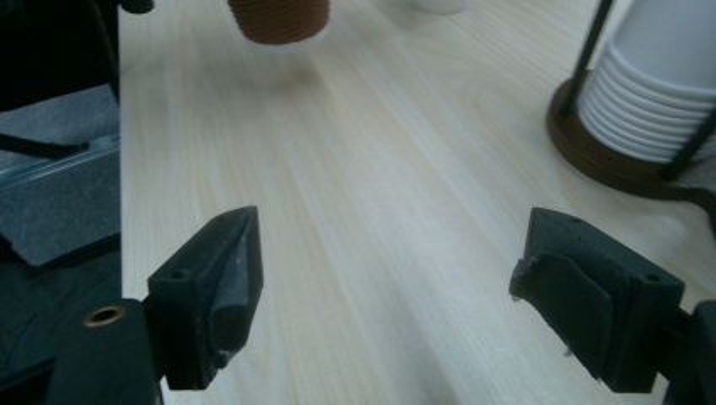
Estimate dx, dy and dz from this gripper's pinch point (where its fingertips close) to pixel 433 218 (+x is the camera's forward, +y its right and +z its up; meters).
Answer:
(0.093, 0.033, -0.003)

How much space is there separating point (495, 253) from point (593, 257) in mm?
118

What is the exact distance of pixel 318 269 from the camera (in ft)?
0.636

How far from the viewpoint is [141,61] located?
34.1cm

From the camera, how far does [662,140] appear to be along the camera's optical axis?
185mm

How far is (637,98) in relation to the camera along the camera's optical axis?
179mm

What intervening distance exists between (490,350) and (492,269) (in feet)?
0.131

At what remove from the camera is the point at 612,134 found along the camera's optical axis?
20.0 cm

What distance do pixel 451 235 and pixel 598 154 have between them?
0.096m

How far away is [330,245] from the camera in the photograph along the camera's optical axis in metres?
0.202

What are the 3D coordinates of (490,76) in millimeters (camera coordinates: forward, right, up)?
(274, 100, 94)

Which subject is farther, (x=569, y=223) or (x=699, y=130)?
(x=699, y=130)

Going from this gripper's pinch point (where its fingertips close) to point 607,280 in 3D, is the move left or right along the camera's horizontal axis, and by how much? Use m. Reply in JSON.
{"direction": "right", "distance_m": 0.040}

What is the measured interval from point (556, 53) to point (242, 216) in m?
0.290

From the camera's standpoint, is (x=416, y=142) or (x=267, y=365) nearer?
(x=267, y=365)

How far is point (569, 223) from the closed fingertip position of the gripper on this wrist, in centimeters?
4.9

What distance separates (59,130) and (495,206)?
1619 millimetres

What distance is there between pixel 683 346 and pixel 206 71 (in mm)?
347

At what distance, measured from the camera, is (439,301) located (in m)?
0.177

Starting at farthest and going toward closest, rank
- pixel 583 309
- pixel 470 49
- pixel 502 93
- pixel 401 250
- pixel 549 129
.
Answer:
pixel 470 49
pixel 502 93
pixel 549 129
pixel 401 250
pixel 583 309

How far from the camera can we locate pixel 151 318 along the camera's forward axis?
0.214 ft

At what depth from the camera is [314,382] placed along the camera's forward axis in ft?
0.528

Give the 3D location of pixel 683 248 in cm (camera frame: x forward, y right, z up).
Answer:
(17.8, 16.0, -2.3)

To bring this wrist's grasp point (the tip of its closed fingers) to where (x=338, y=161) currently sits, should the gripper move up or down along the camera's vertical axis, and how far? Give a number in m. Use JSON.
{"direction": "up", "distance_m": 0.033}

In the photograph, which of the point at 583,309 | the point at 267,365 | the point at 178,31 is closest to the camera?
the point at 583,309

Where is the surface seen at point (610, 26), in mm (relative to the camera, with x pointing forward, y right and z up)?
(294, 204, 142)
